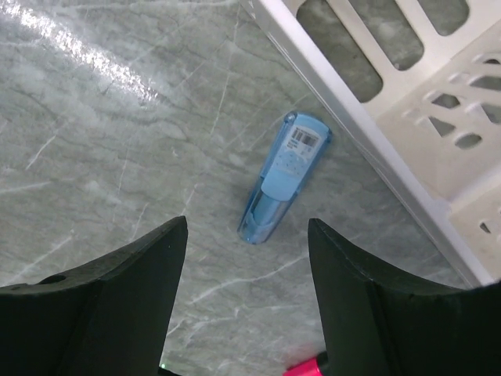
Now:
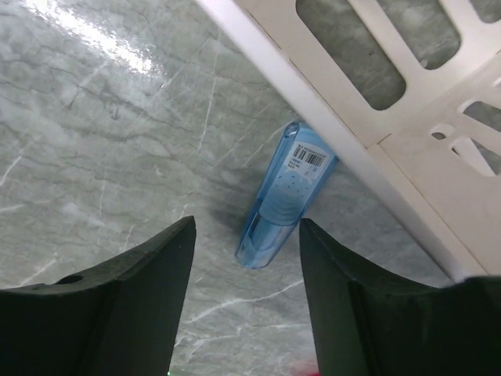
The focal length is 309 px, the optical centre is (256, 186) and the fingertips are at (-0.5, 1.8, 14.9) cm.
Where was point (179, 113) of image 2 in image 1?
[197, 101]
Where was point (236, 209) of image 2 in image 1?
[239, 189]
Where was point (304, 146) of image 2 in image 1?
[301, 129]
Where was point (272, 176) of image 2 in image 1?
[273, 156]
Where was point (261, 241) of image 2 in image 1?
[262, 216]
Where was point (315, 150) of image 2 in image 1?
[310, 133]
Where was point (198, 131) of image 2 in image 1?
[212, 117]
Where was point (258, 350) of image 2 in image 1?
[253, 334]
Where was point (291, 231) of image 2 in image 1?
[288, 207]
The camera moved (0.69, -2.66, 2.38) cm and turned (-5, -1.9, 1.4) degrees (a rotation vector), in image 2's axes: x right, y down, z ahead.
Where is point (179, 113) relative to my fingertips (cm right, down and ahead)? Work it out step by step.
Same point in image 1: (197, 101)
Lens distortion: small
Without the rotation = (197, 101) rotated by (5, 1.9, -1.4) degrees = (204, 73)
Disparity in y = 73 - 113 = -40 px
Pixels from centre = 73 - 186 = -113 px
Depth = (focal length × move down - pixels from centre × move ahead) / disparity = (309 × (-2.66) - (-113) × 2.38) / (-40) = (-821.94 - (-268.94)) / (-40) = -553 / (-40) = 13.8 cm
Right of the camera = (x - centre x) × depth / focal length = (179 - 256) × 13.8 / 309 = -3.4 cm
Down from the camera = (y - centre y) × depth / focal length = (113 - 186) × 13.8 / 309 = -3.3 cm
Offset = (right, down, depth) - fingertips = (-3.4, -3.3, 13.8) - (-0.5, 1.8, 14.9) = (-2.9, -5.1, -1.1) cm
Between the fingers? no
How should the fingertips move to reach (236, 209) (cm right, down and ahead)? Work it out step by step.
Same point in image 1: (239, 189)
Lens distortion: small
Without the rotation = (239, 189) rotated by (5, 1.9, -1.4) degrees = (249, 162)
Disparity in y = 162 - 209 = -47 px
Pixels from centre = 162 - 186 = -24 px
Depth = (focal length × move down - pixels from centre × move ahead) / disparity = (309 × (-2.66) - (-24) × 2.38) / (-47) = (-821.94 - (-57.12)) / (-47) = -764.82 / (-47) = 16.3 cm
Right of the camera = (x - centre x) × depth / focal length = (236 - 256) × 16.3 / 309 = -1.1 cm
Down from the camera = (y - centre y) × depth / focal length = (209 - 186) × 16.3 / 309 = 1.2 cm
Offset = (right, down, depth) - fingertips = (-1.1, 1.2, 16.3) - (-0.5, 1.8, 14.9) = (-0.6, -0.6, 1.4) cm
Between the fingers? maybe
